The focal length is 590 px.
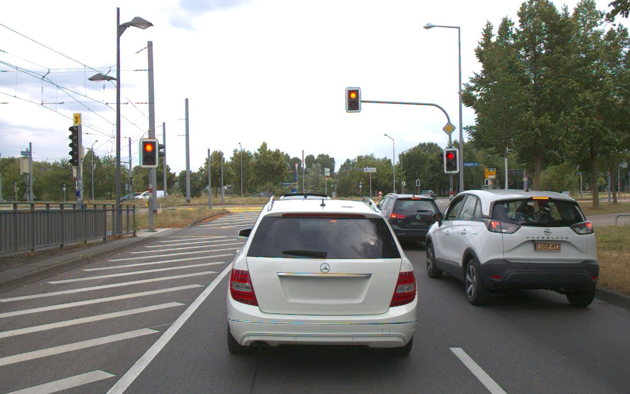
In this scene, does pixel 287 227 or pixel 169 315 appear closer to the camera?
pixel 287 227

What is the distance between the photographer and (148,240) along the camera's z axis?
1729cm

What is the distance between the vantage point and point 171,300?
8.29 m

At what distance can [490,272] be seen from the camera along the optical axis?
8.02 metres

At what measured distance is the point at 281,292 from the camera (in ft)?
15.7

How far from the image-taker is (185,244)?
16.9 metres

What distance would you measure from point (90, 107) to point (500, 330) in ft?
59.7

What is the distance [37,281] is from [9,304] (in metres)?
1.84

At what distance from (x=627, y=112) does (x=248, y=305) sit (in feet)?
126

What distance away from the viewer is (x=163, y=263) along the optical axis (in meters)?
12.5

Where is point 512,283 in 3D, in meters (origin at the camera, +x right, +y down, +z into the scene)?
(2.62, 1.10, 7.85)

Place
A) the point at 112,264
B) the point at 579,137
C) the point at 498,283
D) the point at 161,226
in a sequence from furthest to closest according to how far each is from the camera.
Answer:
the point at 579,137
the point at 161,226
the point at 112,264
the point at 498,283

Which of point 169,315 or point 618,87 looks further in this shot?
point 618,87

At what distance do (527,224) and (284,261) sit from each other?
429 cm

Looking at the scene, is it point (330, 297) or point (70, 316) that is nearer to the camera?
point (330, 297)

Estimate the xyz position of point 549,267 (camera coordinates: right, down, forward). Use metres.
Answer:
(3.06, 0.88, 7.70)

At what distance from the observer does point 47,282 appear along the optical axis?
391 inches

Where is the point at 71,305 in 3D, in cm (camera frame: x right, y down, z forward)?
(-326, 138, 793)

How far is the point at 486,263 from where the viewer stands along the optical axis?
8.09 meters

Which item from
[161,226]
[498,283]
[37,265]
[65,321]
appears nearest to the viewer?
[65,321]

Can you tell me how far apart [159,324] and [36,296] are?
2.82 metres

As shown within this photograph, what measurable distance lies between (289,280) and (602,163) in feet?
143

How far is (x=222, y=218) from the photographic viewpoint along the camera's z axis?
1169 inches
